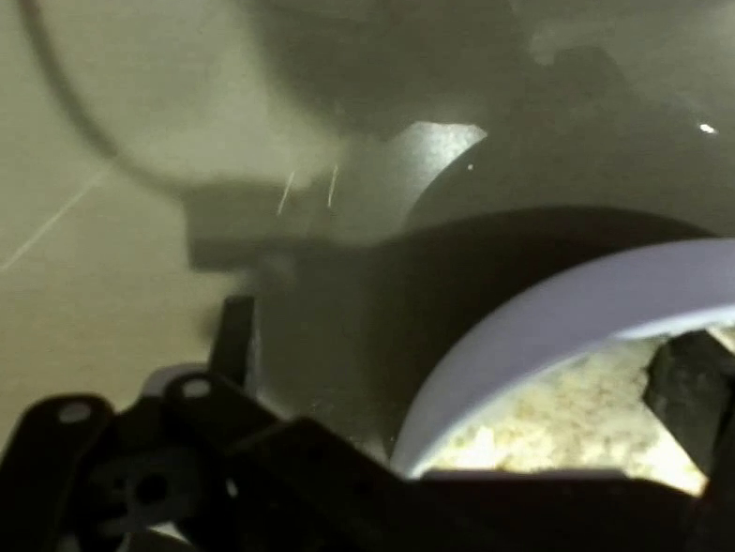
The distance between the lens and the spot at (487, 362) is 16 centimetres.
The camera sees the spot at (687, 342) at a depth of 14 centimetres.
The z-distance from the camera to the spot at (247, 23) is 18 centimetres.
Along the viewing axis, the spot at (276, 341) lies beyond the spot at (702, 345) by 9 centimetres.
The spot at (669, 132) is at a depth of 19 centimetres.
